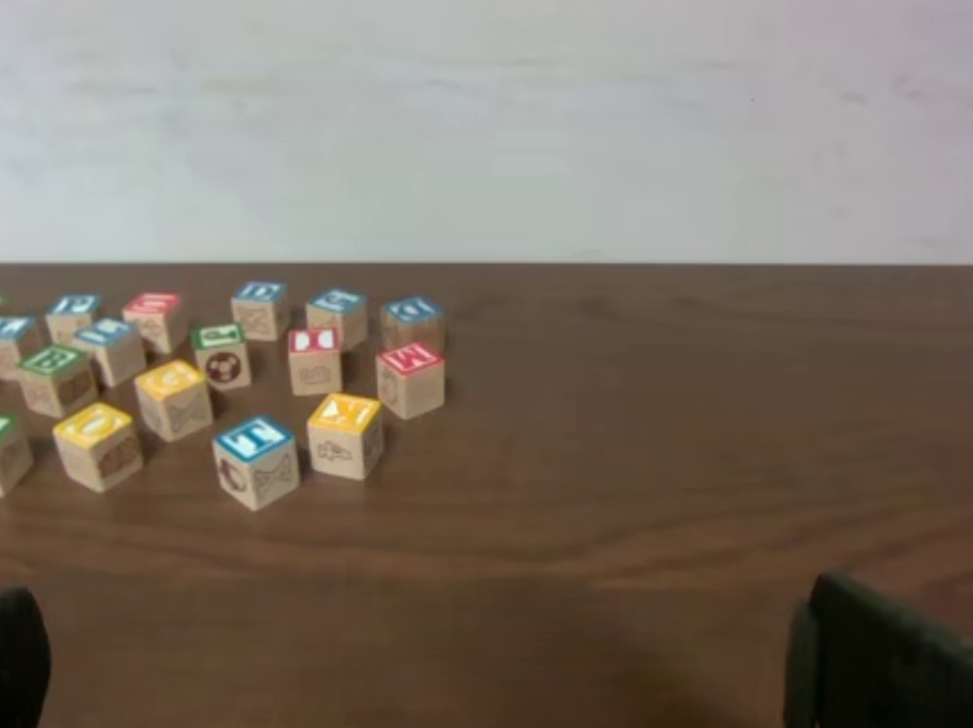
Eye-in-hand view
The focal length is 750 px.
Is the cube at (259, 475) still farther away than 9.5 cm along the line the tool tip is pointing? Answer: yes
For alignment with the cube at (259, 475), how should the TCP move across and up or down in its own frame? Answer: left 7.4 cm; down 11.5 cm
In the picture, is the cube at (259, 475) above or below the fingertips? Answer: above
